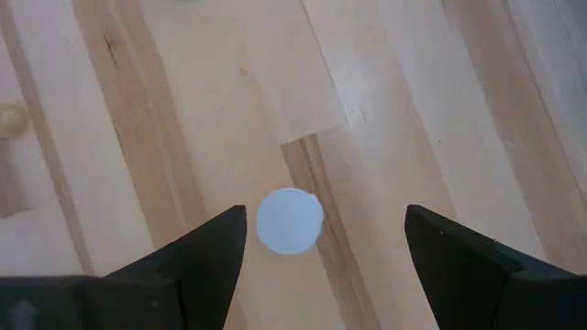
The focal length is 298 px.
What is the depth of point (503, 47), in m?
0.188
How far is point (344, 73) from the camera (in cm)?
18.3
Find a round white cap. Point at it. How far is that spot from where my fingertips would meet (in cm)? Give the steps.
Where the fingertips would meet: pixel (327, 216), depth ≈ 10.9 cm
Round white cap: pixel (289, 220), depth ≈ 11.6 cm
Ahead = object depth - fingertip depth = 11.6 - 10.9 = 0.7 cm
Right of the fingertips ≈ -1.4 cm
Down from the fingertips ≈ 0.3 cm
Total distance = √(ahead² + right² + down²) = √(0.7² + (-1.4)² + 0.3²) = 1.6 cm
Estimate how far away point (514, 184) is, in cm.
18.3
